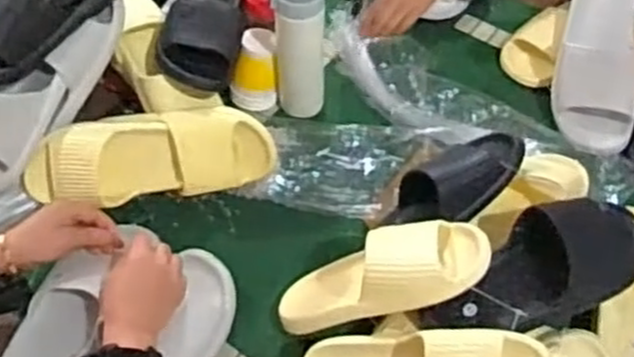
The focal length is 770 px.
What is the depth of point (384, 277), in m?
0.79
